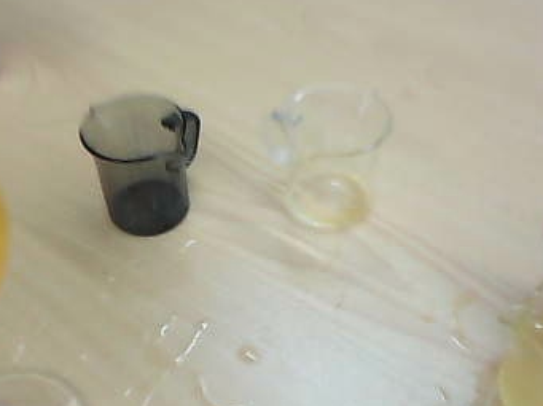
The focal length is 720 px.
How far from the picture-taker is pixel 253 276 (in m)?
0.399

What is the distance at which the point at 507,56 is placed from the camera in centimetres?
54.1

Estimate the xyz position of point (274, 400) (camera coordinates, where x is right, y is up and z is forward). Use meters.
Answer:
(0.002, -0.095, 0.345)

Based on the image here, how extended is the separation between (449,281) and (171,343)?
153 millimetres

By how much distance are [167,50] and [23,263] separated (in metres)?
0.222

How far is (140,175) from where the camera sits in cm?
38.3

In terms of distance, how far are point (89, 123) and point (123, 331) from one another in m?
0.118

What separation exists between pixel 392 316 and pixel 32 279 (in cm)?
19.9

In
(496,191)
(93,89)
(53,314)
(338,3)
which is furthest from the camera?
(338,3)

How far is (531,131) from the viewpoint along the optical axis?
48.4cm

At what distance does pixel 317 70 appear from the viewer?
0.534 m

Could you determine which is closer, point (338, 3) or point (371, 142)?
point (371, 142)

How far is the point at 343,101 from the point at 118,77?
0.540 ft

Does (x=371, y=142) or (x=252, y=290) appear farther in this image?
(x=371, y=142)

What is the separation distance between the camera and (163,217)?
1.358 ft

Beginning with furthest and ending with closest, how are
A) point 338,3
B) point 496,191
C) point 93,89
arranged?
point 338,3 → point 93,89 → point 496,191

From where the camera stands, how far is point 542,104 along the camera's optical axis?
0.502m

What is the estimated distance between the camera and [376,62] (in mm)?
539

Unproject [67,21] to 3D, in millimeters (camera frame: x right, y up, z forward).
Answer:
(-165, 147, 587)

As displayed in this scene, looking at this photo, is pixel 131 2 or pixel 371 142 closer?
pixel 371 142

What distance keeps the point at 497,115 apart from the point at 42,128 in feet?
1.002

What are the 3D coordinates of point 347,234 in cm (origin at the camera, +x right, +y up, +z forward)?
(4.4, -1.8, 42.1)

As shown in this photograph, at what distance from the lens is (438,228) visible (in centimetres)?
42.4
